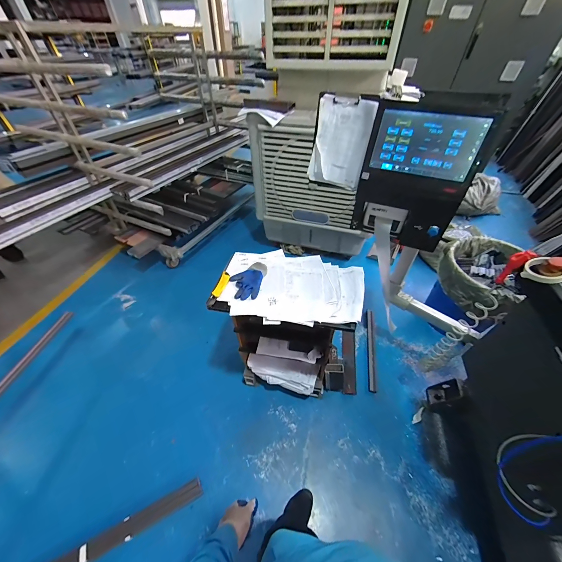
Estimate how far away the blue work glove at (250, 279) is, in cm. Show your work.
Opposite edges: (253, 263), (253, 299)
Real size ≈ 15.0 cm
Size in the image = 299 - 263 = 36 px
Focal length ≈ 240 px
Depth = focal length · real size / size in the image = 240 · 15.0 / 36 = 100.0 cm
